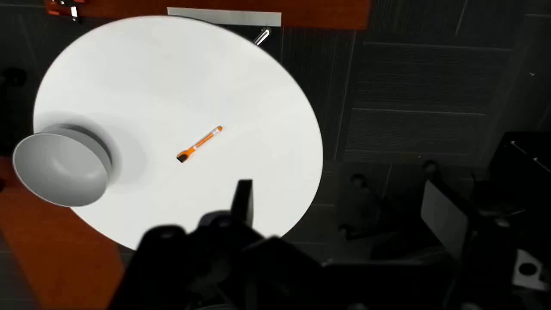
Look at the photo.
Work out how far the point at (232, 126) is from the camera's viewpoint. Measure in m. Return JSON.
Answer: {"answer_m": 0.658}
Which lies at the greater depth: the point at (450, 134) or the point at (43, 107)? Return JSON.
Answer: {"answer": "point at (450, 134)"}
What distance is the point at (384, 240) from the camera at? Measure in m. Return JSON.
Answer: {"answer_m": 1.925}
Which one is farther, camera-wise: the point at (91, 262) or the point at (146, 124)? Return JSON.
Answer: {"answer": "point at (91, 262)"}
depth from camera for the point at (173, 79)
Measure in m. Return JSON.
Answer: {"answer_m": 0.599}
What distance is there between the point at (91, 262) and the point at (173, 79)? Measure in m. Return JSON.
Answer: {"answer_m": 1.795}
